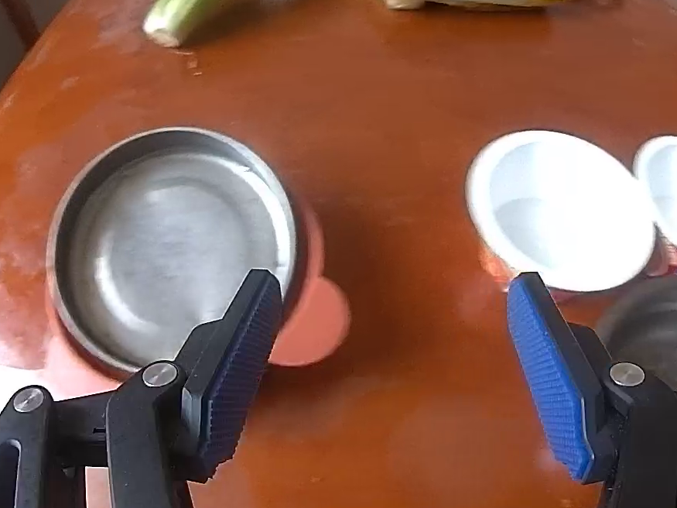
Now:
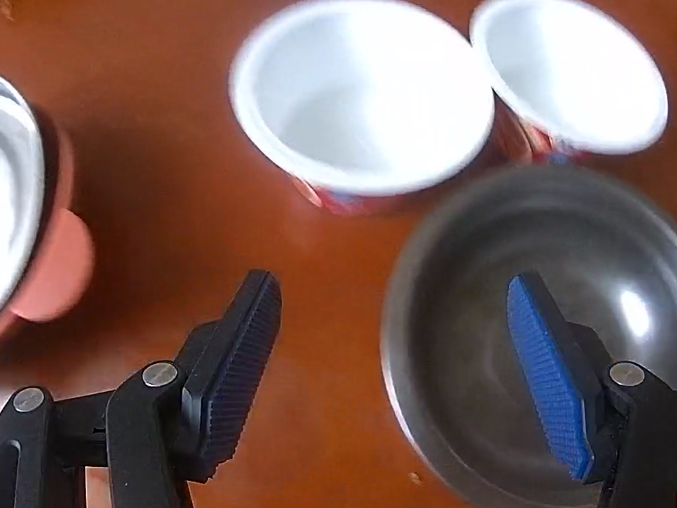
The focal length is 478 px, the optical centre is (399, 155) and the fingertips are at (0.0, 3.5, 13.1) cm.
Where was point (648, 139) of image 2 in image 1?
out of view
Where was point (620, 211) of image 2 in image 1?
out of view
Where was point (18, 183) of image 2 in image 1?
[249, 243]
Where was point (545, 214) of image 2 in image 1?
[671, 314]
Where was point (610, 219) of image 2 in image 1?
out of view
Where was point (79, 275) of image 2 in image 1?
[335, 334]
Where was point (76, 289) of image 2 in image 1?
[331, 345]
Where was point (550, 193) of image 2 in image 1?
out of view
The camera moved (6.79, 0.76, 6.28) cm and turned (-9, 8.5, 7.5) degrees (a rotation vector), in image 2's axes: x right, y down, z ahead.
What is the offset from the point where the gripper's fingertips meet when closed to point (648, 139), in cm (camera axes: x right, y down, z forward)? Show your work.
Same point in image 1: out of view, so can't triangulate
Estimated depth: about 20.1 cm
Right of the camera: about 11.6 cm
Down from the camera: about -0.7 cm
From the fingertips = (right, down, depth) - fingertips = (11.6, -0.7, 20.1) - (0.0, 3.5, 13.1) = (11.6, -4.2, 7.0) cm
Would the fingertips close on that exact spot? no
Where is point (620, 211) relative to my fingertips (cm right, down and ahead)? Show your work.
Same point in image 1: out of view, so can't triangulate
Estimated depth: about 19.6 cm
Right of the camera: about 9.9 cm
Down from the camera: about 2.5 cm
From the fingertips = (right, down, depth) - fingertips = (9.9, 2.5, 19.6) - (0.0, 3.5, 13.1) = (9.9, -1.0, 6.5) cm
Would the fingertips close on that exact spot? no
